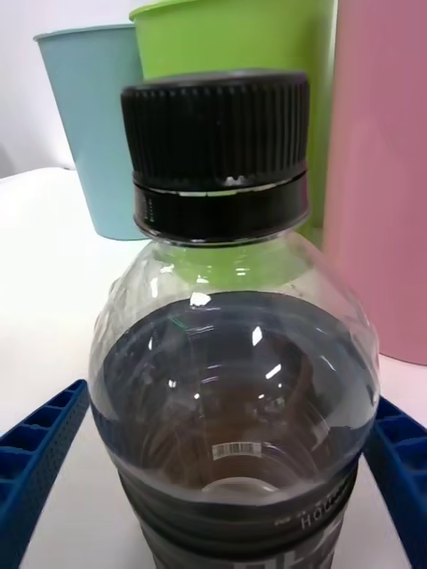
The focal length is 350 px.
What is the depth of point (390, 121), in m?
0.182
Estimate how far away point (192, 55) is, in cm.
24.0
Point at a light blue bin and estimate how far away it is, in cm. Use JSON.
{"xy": [88, 77], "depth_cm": 34.6}
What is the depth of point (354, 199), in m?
0.221
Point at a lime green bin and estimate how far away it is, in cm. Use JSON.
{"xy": [168, 36], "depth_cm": 24.1}
